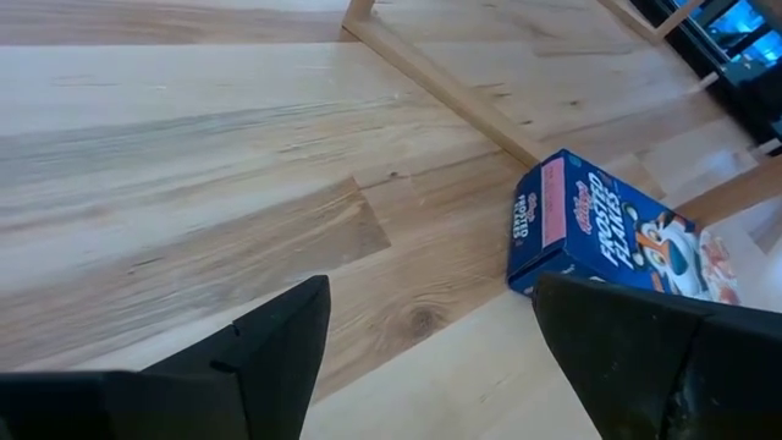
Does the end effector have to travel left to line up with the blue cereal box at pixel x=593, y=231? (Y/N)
N.

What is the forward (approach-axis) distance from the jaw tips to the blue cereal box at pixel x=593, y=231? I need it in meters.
0.079

